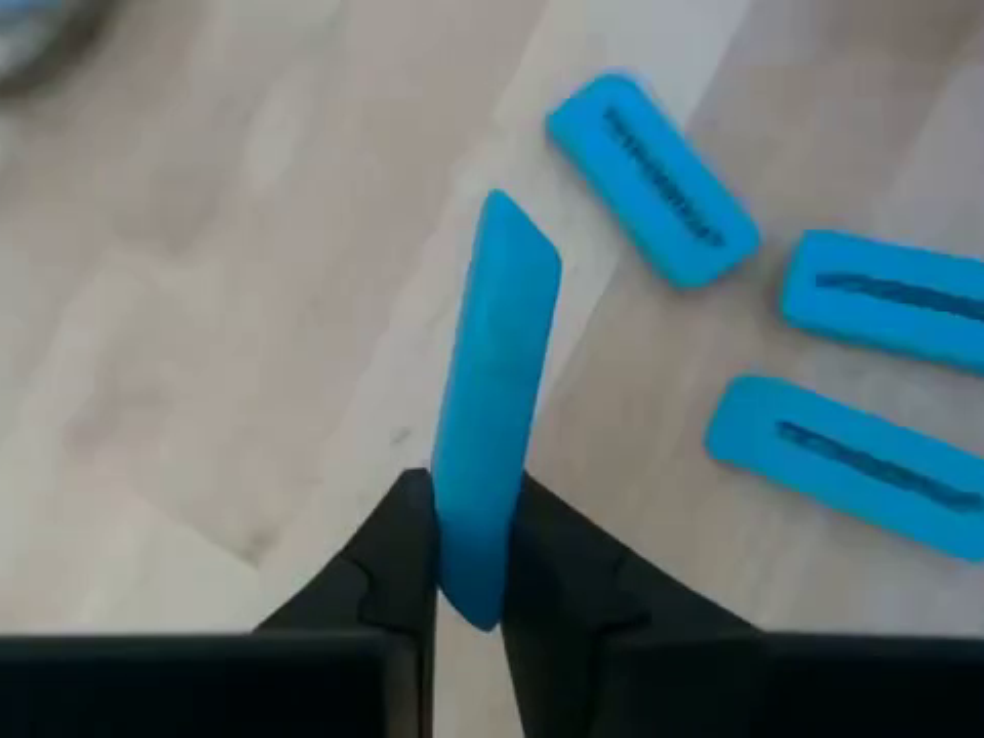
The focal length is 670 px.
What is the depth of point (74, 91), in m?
0.204
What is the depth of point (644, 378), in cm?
16.2
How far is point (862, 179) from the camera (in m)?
0.154
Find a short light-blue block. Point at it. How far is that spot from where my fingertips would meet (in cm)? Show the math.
Where the fingertips would meet: pixel (456, 492), depth ≈ 11.0 cm
Short light-blue block: pixel (497, 357), depth ≈ 8.6 cm
Forward = object depth - fingertip depth = 8.6 - 11.0 = -2.4 cm
Right of the fingertips ≈ 0.3 cm
Down from the fingertips ≈ -2.1 cm
Straight-line distance = √(forward² + right² + down²) = √((-2.4)² + 0.3² + (-2.1)²) = 3.2 cm
